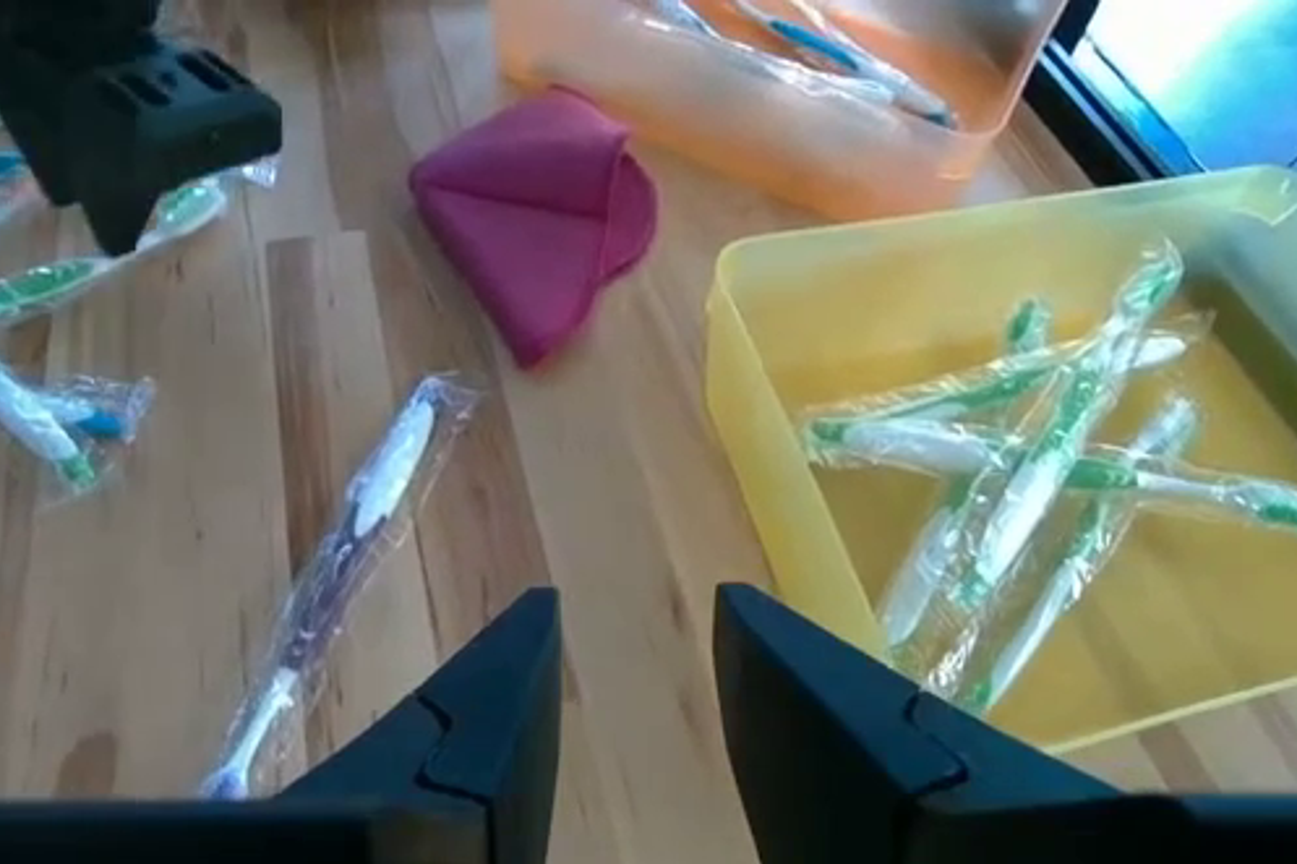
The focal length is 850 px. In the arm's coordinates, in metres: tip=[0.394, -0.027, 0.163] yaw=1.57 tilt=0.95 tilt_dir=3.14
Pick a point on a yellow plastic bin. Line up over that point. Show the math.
Yellow plastic bin: at (815, 288)
Where the gripper would land: (600, 850)
Offset right in the image ≈ 0.082 m
Offset up in the image ≈ 0.188 m
Image right, in the arm's axes = (cos(yaw), sin(yaw)) = (cos(1.57), sin(1.57)) = (0.001, 1.000)
Image up, in the arm's axes = (-sin(yaw), cos(yaw)) = (-1.000, 0.001)
Move = offset right · image right + offset up · image up = 0.082 · (0.001, 1.000) + 0.188 · (-1.000, 0.001) = (-0.188, 0.082) m
New position = tip + move = (0.394, -0.027) + (-0.188, 0.082) = (0.206, 0.055) m
Length of the move = √((-0.188)² + 0.082²) = 0.205 m
Lined up before moving (within 0.02 m)? 0.205 ≥ 0.02, so no
